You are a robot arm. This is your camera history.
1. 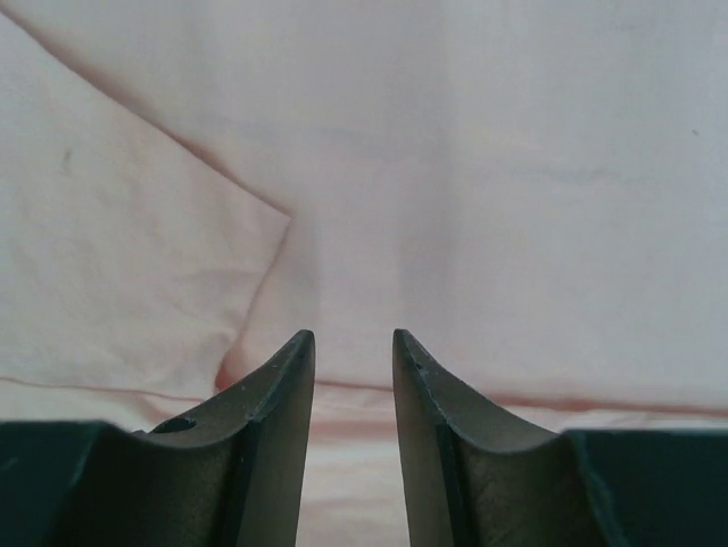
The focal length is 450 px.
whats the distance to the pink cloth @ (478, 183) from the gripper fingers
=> The pink cloth @ (478, 183) is 12.7 centimetres away.
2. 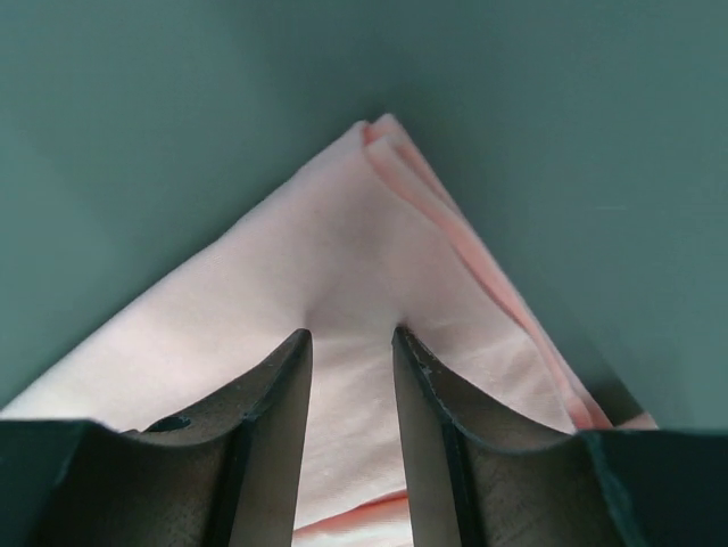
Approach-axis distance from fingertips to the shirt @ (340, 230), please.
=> Approximately 1.7 centimetres.
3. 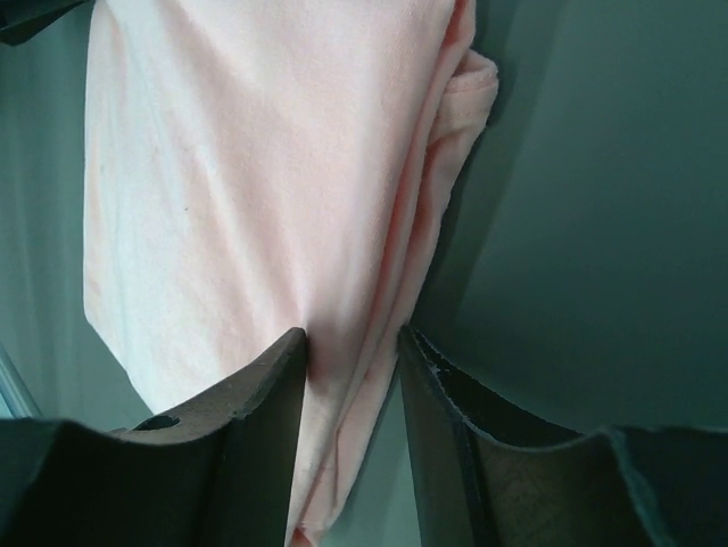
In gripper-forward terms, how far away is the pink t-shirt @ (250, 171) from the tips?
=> 3.9 centimetres forward.
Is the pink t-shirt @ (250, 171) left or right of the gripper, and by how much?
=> 3.3 centimetres left to line up with the pink t-shirt @ (250, 171).
